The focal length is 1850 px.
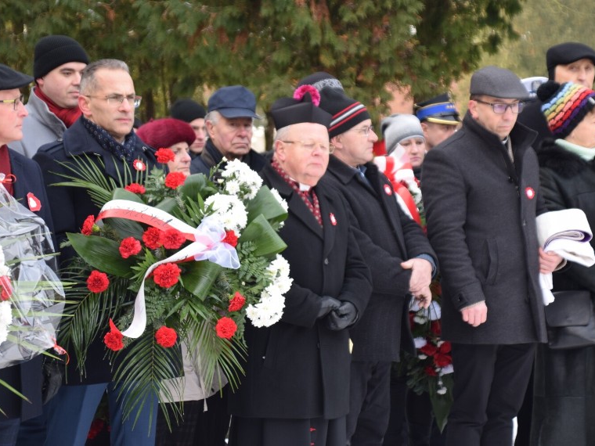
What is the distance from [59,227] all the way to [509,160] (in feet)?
9.75

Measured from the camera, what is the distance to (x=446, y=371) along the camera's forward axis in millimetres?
11445

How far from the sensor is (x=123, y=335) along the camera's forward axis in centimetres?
766

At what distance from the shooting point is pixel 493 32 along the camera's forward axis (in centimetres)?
1922

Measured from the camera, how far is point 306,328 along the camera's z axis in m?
8.80

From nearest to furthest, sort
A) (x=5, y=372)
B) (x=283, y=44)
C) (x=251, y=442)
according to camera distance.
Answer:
(x=5, y=372) < (x=251, y=442) < (x=283, y=44)

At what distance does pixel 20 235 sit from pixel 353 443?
144 inches

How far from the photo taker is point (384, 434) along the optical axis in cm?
1098

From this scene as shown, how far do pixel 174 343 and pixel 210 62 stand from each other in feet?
29.4

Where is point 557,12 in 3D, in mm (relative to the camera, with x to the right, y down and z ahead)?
(4364, -3534, 31184)

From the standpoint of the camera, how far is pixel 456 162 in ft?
33.5

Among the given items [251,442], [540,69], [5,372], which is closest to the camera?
[5,372]

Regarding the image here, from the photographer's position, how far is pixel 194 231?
25.6 feet

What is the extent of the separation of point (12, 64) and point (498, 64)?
13.3 m

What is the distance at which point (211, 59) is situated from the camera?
55.3 feet

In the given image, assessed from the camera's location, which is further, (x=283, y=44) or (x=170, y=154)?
(x=283, y=44)

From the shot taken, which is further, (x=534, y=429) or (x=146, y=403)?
(x=534, y=429)

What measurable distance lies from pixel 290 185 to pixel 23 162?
5.02ft

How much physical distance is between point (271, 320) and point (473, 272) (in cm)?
218

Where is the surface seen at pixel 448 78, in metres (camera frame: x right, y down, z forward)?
(1.50, -1.44, 18.48)

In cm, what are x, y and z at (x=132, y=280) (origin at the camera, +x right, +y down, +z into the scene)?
(-71, 25, 797)

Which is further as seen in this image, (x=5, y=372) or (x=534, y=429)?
(x=534, y=429)

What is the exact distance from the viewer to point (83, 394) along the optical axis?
862cm
